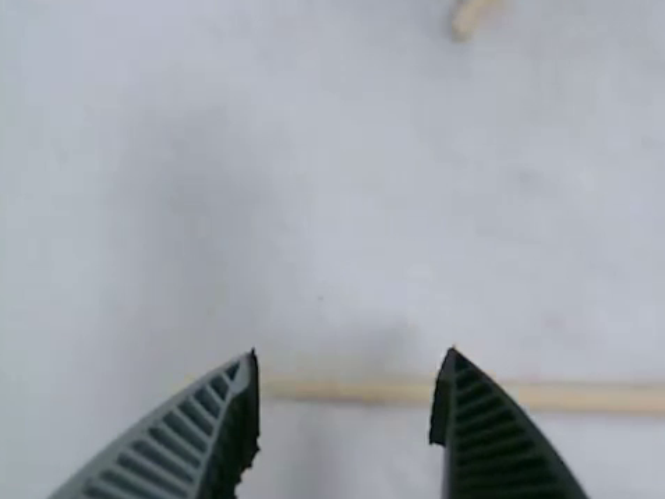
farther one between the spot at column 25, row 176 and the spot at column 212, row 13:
The spot at column 25, row 176.
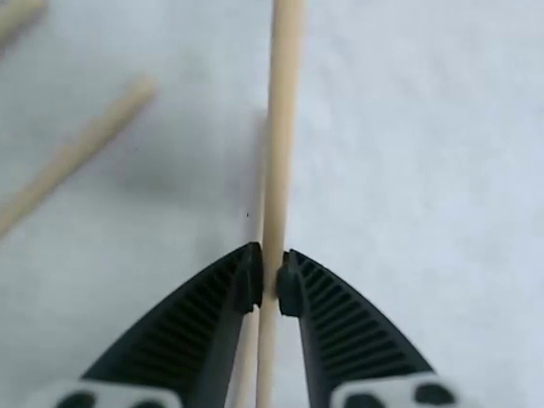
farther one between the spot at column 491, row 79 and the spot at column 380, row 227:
The spot at column 380, row 227.
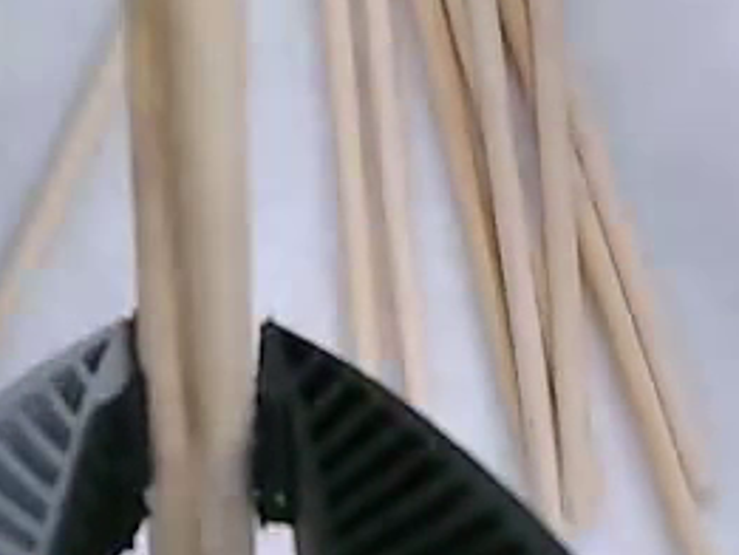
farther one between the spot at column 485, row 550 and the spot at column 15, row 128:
The spot at column 15, row 128.
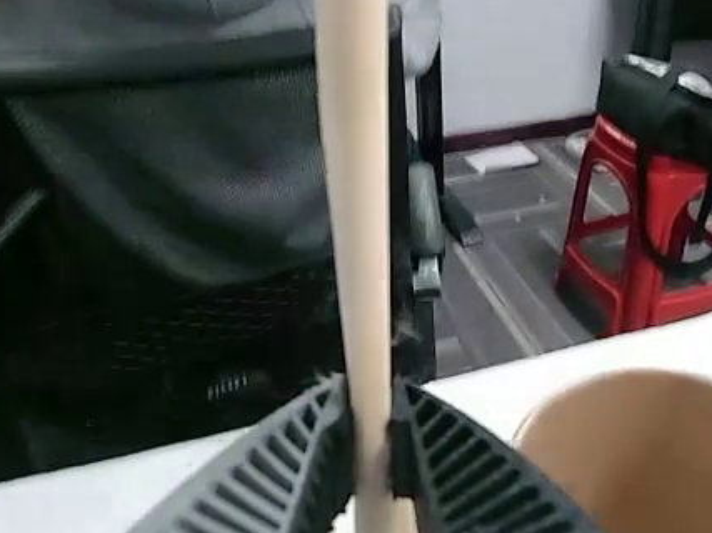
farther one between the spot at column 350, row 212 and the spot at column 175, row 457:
The spot at column 175, row 457.
